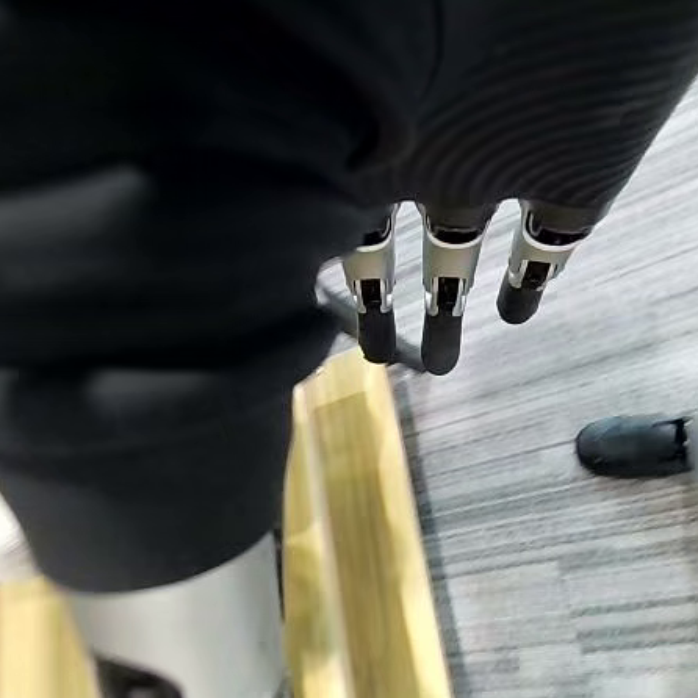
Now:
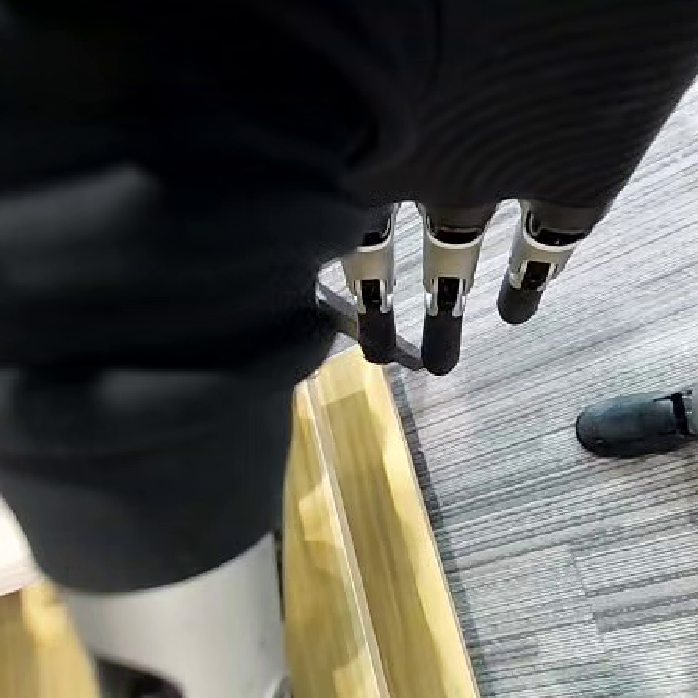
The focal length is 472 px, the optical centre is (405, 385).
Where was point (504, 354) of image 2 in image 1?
[510, 363]
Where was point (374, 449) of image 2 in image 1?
[371, 452]
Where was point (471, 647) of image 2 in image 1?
[452, 656]
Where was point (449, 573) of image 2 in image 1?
[436, 581]
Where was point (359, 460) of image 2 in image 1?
[354, 463]
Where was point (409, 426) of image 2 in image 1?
[408, 430]
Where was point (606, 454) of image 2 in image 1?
[604, 473]
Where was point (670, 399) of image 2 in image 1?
[672, 424]
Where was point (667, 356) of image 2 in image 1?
[674, 377]
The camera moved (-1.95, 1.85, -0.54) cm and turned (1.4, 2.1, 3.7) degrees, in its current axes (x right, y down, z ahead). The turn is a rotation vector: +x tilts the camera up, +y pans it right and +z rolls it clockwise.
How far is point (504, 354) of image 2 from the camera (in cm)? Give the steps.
In image 1: (510, 363)
Lens distortion: small
Without the rotation = (510, 363) rotated by (-1.4, -2.1, -3.7) degrees = (491, 369)
Disparity in y = 369 - 354 = 15 px
Pixels from centre = 369 - 385 = -16 px
Depth = (focal length * move down - pixels from centre * move ahead) / disparity = (472 * 1.85 - (-16) * (-0.54)) / 15 = (873.2 - 8.64) / 15 = 864.56 / 15 = 57.6 cm
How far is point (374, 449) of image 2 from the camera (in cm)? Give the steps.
In image 1: (371, 452)
Lens distortion: small
Without the rotation = (371, 452) rotated by (-1.4, -2.1, -3.7) degrees = (358, 467)
Disparity in y = 467 - 449 = 18 px
Pixels from centre = 467 - 385 = 82 px
Depth = (focal length * move down - pixels from centre * move ahead) / disparity = (472 * 1.85 - 82 * (-0.54)) / 18 = (873.2 - (-44.28)) / 18 = 917.48 / 18 = 51.0 cm
